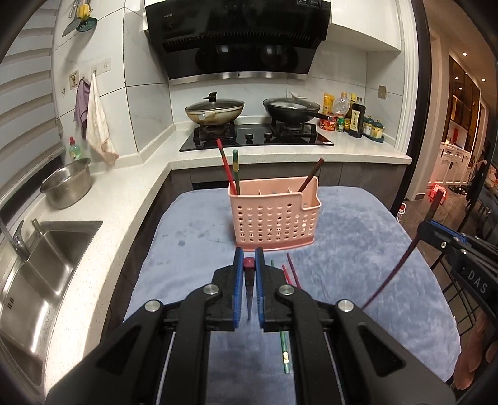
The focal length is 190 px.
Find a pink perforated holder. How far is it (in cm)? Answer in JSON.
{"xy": [274, 217], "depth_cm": 37.2}
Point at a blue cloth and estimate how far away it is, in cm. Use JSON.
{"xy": [360, 242], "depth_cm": 40.7}
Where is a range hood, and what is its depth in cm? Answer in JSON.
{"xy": [236, 45], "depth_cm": 79.7}
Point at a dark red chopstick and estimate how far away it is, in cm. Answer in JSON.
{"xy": [227, 166], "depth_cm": 38.2}
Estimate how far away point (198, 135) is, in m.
0.934
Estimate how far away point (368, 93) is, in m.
1.082
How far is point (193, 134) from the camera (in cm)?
106.2
